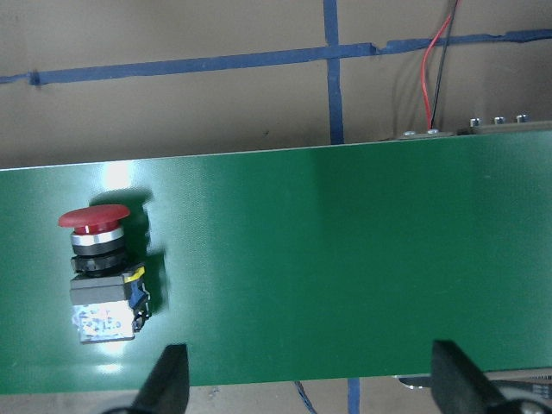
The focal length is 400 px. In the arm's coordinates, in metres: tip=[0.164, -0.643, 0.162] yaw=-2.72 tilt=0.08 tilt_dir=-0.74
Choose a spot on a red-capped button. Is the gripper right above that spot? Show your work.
Red-capped button: at (97, 219)
Where the gripper would land: (302, 291)
Offset right in the picture ≈ -0.121 m
Offset up in the picture ≈ 0.050 m
Picture right, in the arm's axes = (cos(yaw), sin(yaw)) = (cos(-2.72), sin(-2.72)) = (-0.912, -0.409)
Picture up, in the arm's axes = (-sin(yaw), cos(yaw)) = (0.409, -0.912)
Move = offset right × picture right + offset up × picture up = -0.121 × (-0.912, -0.409) + 0.050 × (0.409, -0.912) = (0.131, 0.004) m
Goal = tip + move = (0.164, -0.643) + (0.131, 0.004) = (0.295, -0.639) m
Distance to move = √(0.131² + 0.004²) = 0.131 m
Lined up (within 0.02 m)? 0.131 ≥ 0.02, so no
